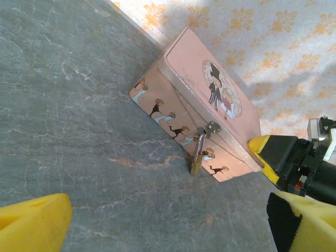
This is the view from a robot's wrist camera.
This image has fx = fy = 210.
How far are the tips of the gripper jaws from the pink tin at pixel [197, 112]? Reply in plain English. Roughly 0.217 m.
Distance from the jaw tips to the tiny brass padlock at pixel [197, 164] along the approach axis? Reply in plain English. Around 0.204 m to go.
Relative to the gripper, how far over to the left or right is the tiny brass padlock at pixel [197, 164]? Reply in plain English. About 0.047 m right, I think.
